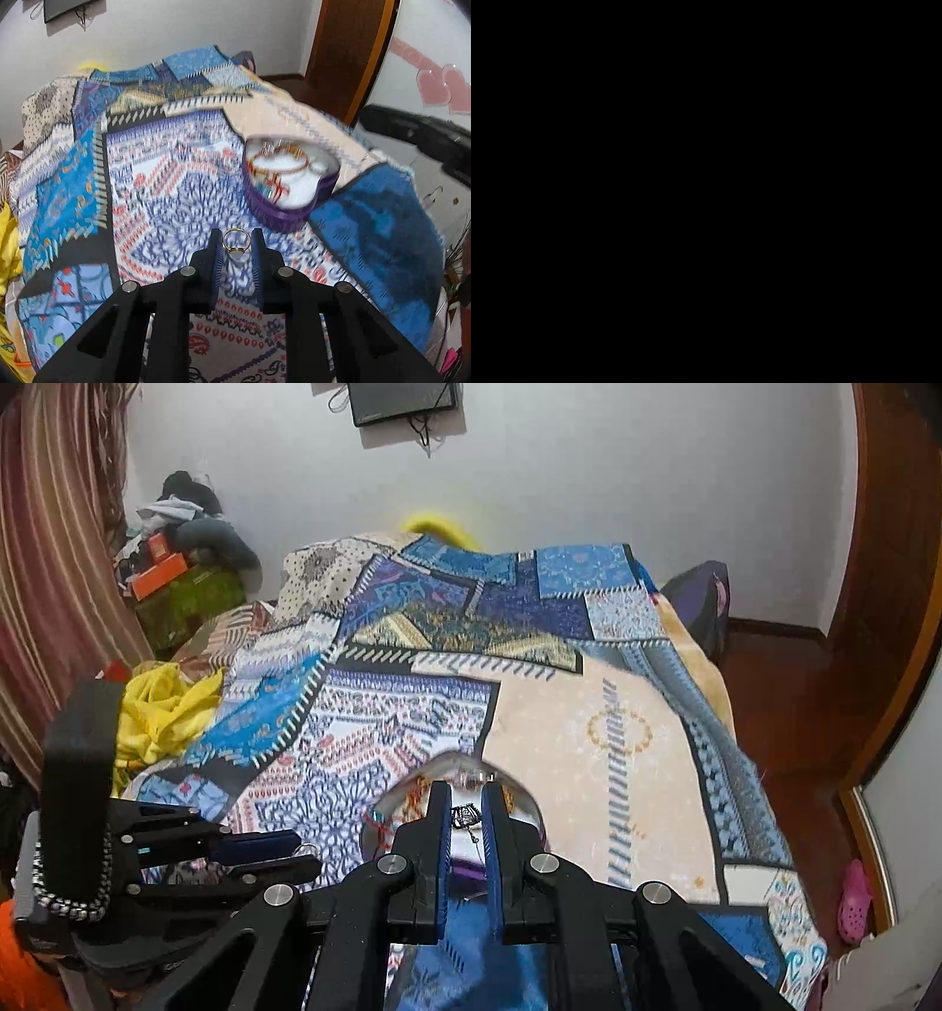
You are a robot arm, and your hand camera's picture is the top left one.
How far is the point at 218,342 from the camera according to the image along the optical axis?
0.090 meters

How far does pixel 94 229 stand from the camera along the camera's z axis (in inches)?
5.25

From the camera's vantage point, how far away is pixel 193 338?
0.088m

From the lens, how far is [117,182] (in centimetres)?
18.1

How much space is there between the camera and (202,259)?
91 mm

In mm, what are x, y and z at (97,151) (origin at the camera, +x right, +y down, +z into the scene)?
(-168, -47, 186)

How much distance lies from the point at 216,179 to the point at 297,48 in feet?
6.947

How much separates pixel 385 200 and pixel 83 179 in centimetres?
33.8

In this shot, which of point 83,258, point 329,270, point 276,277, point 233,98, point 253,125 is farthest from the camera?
point 233,98

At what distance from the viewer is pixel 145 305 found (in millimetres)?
62

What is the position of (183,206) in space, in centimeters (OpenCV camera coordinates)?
(-4.8, 1.4, 17.4)

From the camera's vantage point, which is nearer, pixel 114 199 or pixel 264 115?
pixel 114 199

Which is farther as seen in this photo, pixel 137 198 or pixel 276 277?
pixel 137 198

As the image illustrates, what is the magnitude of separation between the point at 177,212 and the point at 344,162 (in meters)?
0.202

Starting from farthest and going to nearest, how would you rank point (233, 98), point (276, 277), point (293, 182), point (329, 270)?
1. point (233, 98)
2. point (293, 182)
3. point (329, 270)
4. point (276, 277)

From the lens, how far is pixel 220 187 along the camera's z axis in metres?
0.192

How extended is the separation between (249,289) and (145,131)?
212mm

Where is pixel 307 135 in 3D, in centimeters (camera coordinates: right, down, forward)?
(10.0, -7.7, 24.9)

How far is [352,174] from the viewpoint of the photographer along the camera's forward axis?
0.650 feet

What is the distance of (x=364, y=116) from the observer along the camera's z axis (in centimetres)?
9.9

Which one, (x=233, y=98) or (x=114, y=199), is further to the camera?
(x=233, y=98)

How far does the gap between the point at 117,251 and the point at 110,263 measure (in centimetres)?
1.2

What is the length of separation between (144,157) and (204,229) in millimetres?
112
